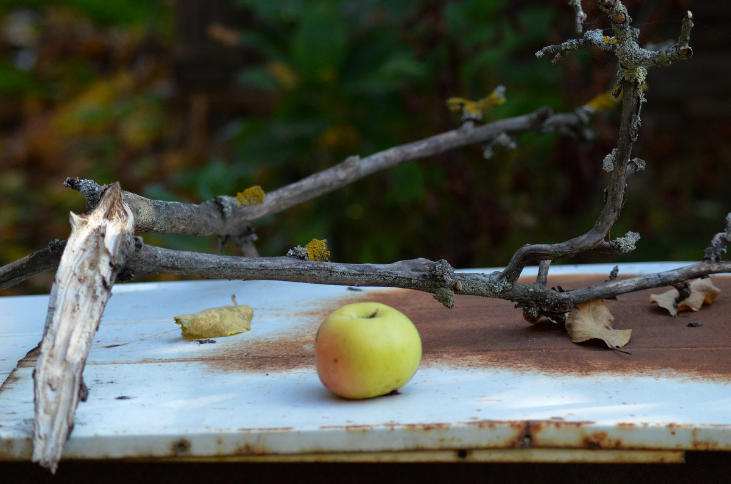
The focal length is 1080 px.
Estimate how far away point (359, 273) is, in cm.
75.7
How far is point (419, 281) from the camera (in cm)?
76.6
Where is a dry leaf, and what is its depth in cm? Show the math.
Pixel: (216, 321)
Edges: (180, 327), (253, 316)
Size in the image = √((253 - 180)² + (327 - 316)²) = 74 px
True size ≈ 5.6 cm
Depth = focal length · true size / size in the image = 1080 · 5.6 / 74 = 81.7 cm
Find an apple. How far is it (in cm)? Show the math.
Pixel: (366, 350)
Edges: (315, 361), (420, 339)
Size in the image = √((420 - 315)² + (361 - 339)²) = 107 px
True size ≈ 6.7 cm
Depth = focal length · true size / size in the image = 1080 · 6.7 / 107 = 67.6 cm
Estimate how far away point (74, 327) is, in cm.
66.8
